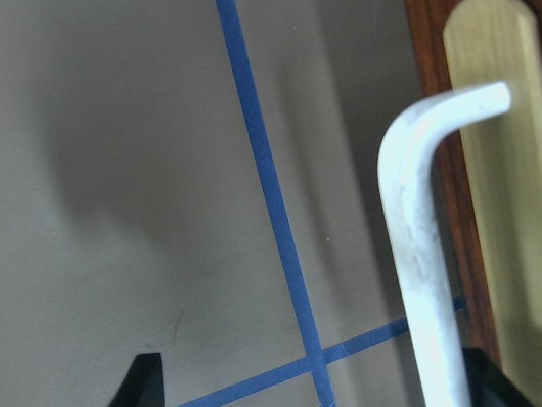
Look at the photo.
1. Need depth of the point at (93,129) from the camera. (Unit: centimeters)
23.1
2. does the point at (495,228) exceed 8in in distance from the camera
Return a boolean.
false
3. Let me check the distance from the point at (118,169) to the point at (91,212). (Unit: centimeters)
2.5
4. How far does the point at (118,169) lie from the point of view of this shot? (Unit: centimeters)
23.7
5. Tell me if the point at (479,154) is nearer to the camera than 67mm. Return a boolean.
false
